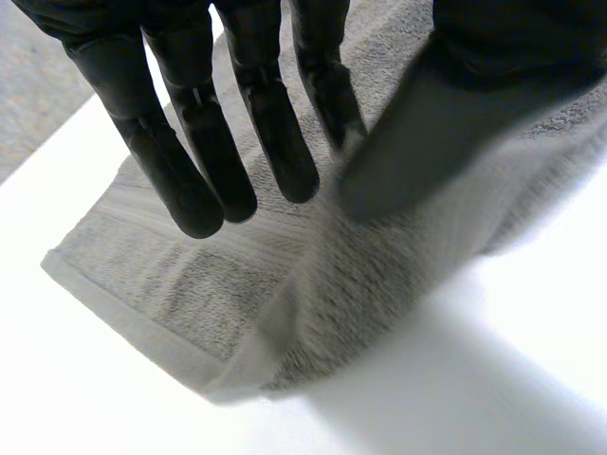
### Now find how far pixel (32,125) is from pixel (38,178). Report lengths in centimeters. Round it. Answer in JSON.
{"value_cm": 12}

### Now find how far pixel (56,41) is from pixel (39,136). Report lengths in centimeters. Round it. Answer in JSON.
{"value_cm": 16}

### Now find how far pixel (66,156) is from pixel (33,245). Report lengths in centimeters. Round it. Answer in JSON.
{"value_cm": 17}

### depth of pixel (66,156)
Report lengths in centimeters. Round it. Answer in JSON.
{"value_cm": 55}

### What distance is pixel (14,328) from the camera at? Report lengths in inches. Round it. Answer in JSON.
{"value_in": 14}

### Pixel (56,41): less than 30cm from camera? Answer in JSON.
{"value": false}

